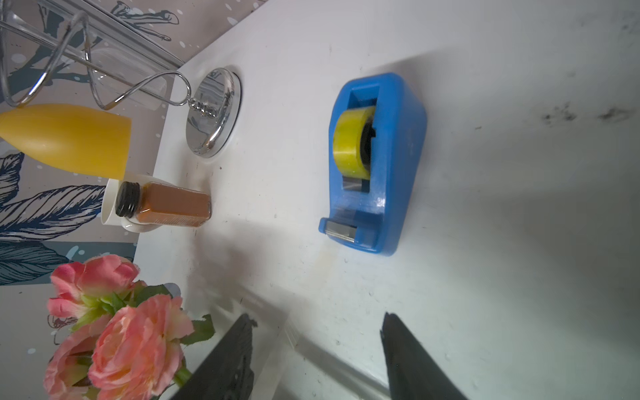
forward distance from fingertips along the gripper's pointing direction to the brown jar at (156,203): 19.4 centimetres.
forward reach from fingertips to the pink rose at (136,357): 3.7 centimetres.
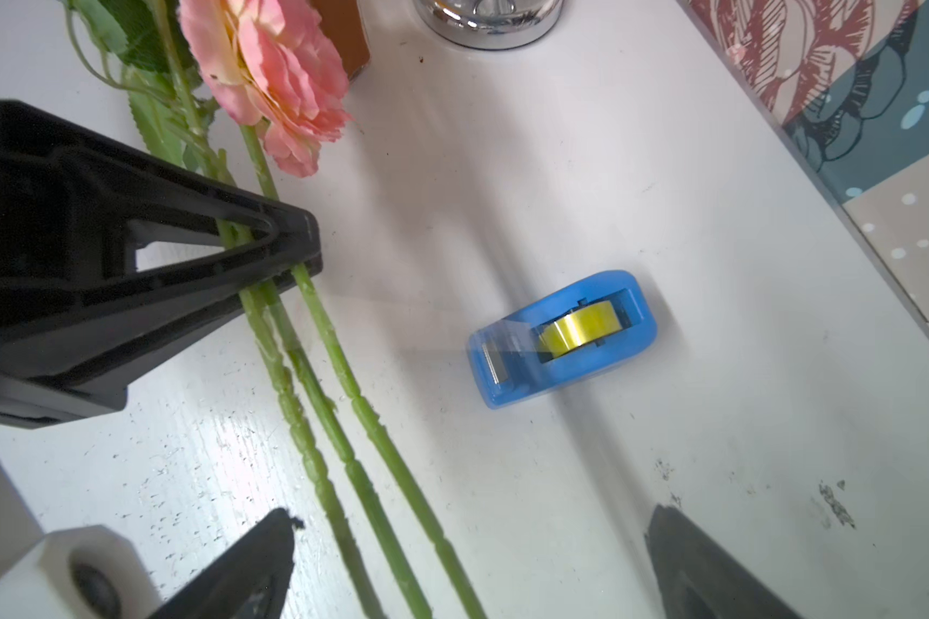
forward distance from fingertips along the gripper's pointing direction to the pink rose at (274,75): 8.0 centimetres.
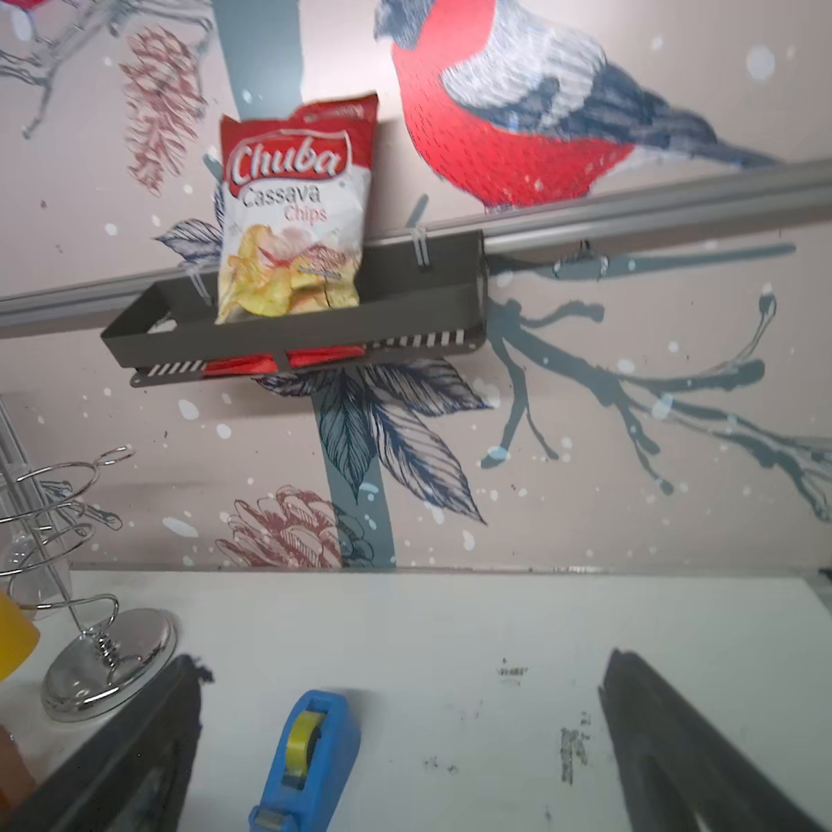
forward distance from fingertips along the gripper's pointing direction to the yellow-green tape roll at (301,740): 17.7 centimetres.
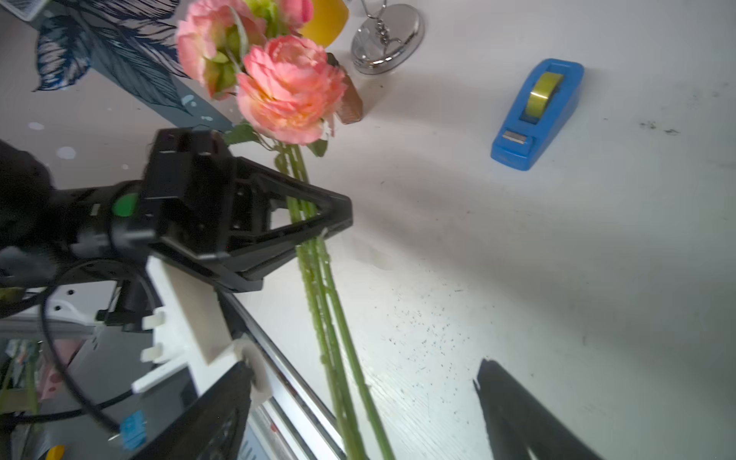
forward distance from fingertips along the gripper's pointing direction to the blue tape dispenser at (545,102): 25.9 centimetres.
